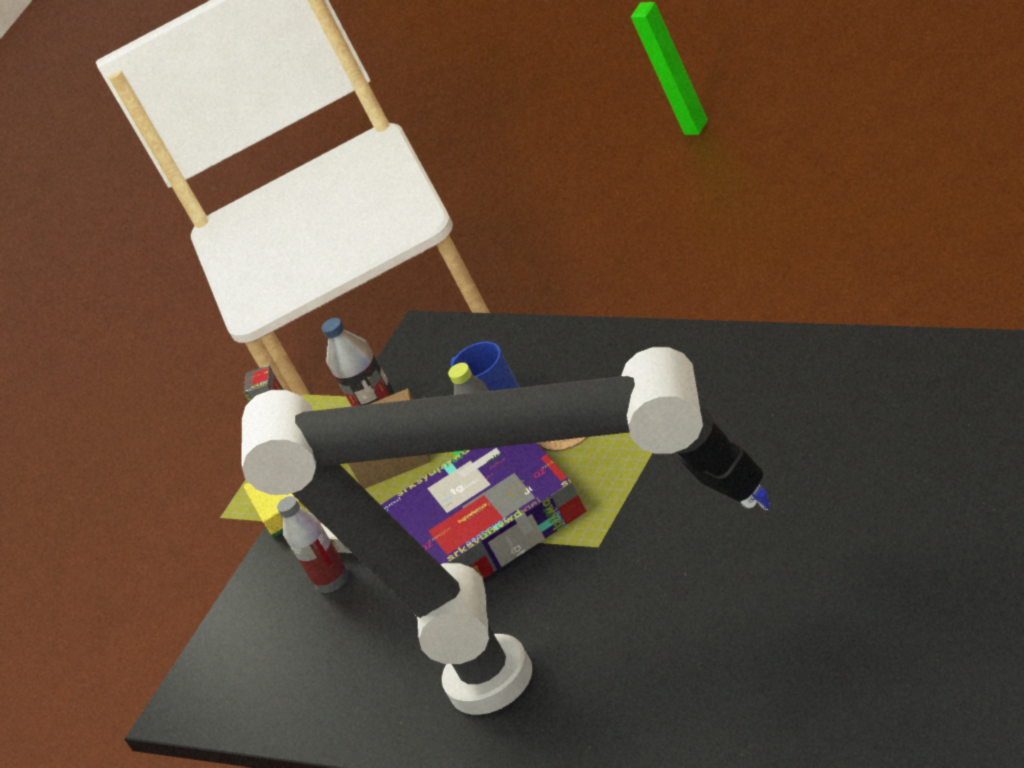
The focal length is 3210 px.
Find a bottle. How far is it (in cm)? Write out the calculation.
Pixel: (354, 366)
Edges: (333, 372), (371, 351)
Apparent size = √((371 - 333)² + (372 - 351)²) = 43 px
Physical size ≈ 6.5 cm
Depth = focal length · physical size / apparent size = 3210 · 6.5 / 43 = 485.2 cm
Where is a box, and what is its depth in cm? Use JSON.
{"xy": [487, 506], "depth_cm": 444.8}
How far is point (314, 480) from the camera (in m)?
3.994
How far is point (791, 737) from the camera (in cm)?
397.5
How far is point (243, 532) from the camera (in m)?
5.987
